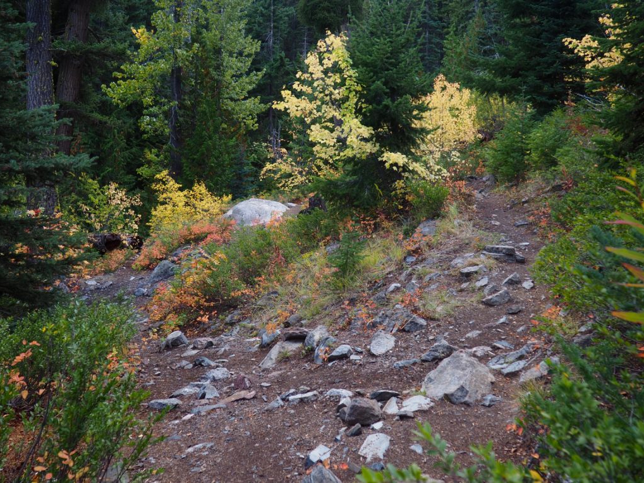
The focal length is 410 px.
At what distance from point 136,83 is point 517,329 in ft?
62.3

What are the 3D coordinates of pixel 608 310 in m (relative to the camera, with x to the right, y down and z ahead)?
(1.69, 0.41, 2.42)

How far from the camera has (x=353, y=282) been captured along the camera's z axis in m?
6.68

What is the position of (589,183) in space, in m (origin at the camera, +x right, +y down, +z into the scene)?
(3.72, -0.81, 5.74)

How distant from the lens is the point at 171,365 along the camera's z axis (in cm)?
588

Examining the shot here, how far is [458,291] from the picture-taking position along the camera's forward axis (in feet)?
18.6

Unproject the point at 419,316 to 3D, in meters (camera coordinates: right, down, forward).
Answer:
(1.24, 0.95, 5.25)

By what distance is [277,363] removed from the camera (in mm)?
5321

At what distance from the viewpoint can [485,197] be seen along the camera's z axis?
10.5 meters

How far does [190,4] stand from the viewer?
1913 centimetres

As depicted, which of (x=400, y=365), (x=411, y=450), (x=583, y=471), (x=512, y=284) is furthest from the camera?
(x=512, y=284)

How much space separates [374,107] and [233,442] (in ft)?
21.7

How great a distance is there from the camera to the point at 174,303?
316 inches

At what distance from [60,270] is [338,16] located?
15.8 m

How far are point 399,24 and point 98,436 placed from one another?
29.2ft

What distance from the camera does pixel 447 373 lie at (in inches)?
148

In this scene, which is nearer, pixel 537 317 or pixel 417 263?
pixel 537 317

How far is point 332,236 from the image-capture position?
8984 mm

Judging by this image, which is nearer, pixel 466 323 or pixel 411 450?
pixel 411 450

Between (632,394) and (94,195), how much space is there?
18.1 m

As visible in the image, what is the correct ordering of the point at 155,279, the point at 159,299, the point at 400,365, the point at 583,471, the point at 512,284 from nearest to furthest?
the point at 583,471 < the point at 400,365 < the point at 512,284 < the point at 159,299 < the point at 155,279

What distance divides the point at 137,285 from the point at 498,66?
511 inches
